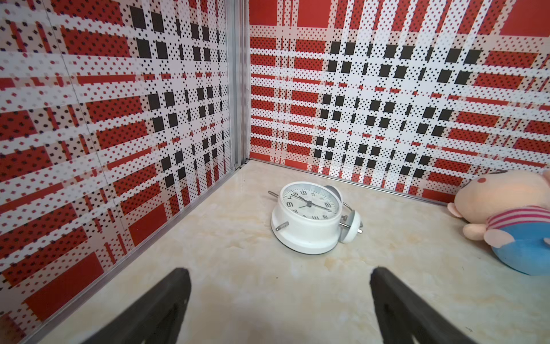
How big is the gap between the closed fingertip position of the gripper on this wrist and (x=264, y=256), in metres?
0.190

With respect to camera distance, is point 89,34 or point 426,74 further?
point 426,74

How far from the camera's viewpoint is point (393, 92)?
0.418 metres

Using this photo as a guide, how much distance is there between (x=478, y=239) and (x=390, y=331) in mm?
372

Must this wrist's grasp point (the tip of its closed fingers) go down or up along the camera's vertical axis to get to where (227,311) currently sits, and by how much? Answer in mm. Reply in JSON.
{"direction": "down", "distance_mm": 95}

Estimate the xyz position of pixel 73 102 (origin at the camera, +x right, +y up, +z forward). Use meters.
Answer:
(-0.226, 0.070, 0.213)

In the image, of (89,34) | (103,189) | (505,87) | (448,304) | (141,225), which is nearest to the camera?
(89,34)

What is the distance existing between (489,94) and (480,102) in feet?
0.053

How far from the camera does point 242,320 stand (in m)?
0.204

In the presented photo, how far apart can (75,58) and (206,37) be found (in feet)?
0.749

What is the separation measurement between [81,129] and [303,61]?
0.410 metres

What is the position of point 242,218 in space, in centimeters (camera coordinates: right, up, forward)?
(-6.2, -8.0, 33.6)

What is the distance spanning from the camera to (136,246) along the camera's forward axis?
1.063ft

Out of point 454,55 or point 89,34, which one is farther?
point 454,55

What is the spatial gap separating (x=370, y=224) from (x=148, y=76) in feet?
1.401

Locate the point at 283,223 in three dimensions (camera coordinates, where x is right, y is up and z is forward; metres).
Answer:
(0.008, -0.073, 0.285)

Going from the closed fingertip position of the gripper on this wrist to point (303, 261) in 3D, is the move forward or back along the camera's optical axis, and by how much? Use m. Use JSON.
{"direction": "forward", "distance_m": 0.178}

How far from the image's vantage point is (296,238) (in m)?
0.276

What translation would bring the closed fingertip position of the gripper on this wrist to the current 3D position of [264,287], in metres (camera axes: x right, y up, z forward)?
(-0.017, -0.084, 0.141)

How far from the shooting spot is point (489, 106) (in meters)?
0.379

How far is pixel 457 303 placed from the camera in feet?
0.780

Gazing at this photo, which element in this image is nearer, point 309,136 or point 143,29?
point 143,29

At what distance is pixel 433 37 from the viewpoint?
36.0 cm

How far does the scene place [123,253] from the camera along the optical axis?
0.306 metres

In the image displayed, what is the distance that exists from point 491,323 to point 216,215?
1.254ft

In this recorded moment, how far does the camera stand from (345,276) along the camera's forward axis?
0.844 ft

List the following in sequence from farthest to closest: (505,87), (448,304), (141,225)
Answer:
1. (505,87)
2. (141,225)
3. (448,304)
